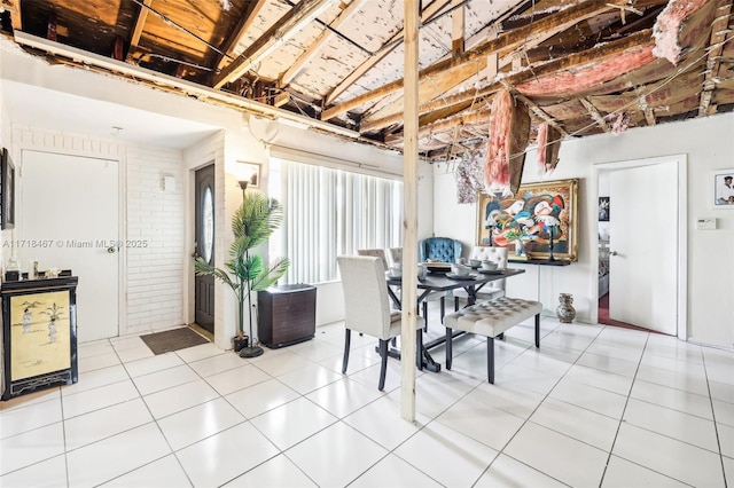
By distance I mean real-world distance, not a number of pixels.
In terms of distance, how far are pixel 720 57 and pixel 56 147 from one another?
5.90m

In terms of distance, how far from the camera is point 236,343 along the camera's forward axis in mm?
3379

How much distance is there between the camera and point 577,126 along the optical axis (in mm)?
3838

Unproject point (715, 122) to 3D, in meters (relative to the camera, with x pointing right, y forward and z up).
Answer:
(3.86, 3.58, 1.35)

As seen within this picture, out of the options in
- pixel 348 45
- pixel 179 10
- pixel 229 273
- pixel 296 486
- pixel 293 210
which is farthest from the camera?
pixel 293 210

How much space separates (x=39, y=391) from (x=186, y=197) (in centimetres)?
247

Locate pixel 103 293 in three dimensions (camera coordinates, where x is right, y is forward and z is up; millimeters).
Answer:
(-3024, 3705, -573)

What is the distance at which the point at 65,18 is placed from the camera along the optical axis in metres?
2.34

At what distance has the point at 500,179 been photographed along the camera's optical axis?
251cm

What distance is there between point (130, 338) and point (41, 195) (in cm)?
177

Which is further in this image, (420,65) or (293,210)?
(293,210)

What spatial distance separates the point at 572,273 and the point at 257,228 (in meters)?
4.27

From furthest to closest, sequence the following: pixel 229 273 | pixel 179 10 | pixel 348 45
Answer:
1. pixel 229 273
2. pixel 348 45
3. pixel 179 10

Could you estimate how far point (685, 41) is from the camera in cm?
172

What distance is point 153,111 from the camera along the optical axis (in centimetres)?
292

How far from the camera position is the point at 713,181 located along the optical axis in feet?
11.7

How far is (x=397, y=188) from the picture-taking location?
18.2 ft

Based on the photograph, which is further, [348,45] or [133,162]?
[133,162]

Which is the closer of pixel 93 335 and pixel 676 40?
pixel 676 40

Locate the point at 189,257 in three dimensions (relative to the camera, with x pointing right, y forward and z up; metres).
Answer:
(-2.34, 4.26, -0.17)

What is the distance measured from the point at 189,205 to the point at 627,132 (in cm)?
573

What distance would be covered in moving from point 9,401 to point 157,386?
974 millimetres

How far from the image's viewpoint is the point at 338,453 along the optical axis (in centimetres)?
185
